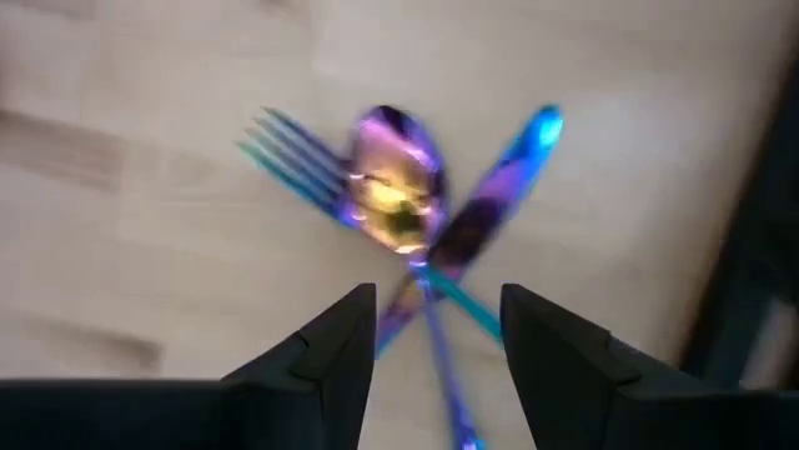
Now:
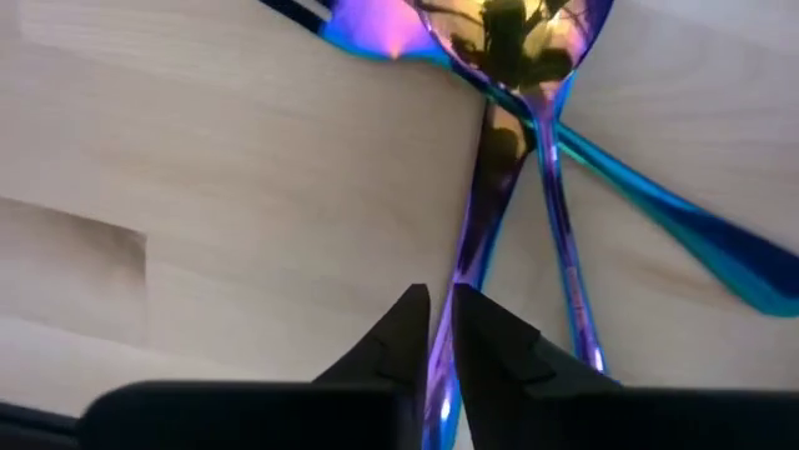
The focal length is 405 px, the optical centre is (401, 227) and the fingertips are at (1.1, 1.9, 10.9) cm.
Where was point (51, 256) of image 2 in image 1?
[91, 363]
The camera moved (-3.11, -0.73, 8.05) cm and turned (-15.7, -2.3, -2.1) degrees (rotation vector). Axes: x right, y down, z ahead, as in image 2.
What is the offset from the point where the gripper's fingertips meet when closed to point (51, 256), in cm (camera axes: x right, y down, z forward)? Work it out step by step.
Same point in image 1: (91, 363)
Lens distortion: small
Corrected for the turn = (91, 363) rotated by (15.7, 2.3, 2.1) degrees = (127, 235)
Disparity in x = 127 − 51 = 76 px
Pixels from centre = 127 − 401 = -274 px
Depth = (focal length × move right − pixels from centre × move ahead) ÷ disparity = (405 × (-3.11) − (-274) × 8.05) ÷ 76 = (-1259.55 − (-2205.7)) ÷ 76 = 946.15 ÷ 76 = 12.4 cm
Right of the camera ≈ -10.9 cm
Down from the camera ≈ 0.9 cm
Offset = (right, down, depth) − fingertips = (-10.9, 0.9, 12.4) − (1.1, 1.9, 10.9) = (-12.0, -1.0, 1.5) cm
Between the fingers? no
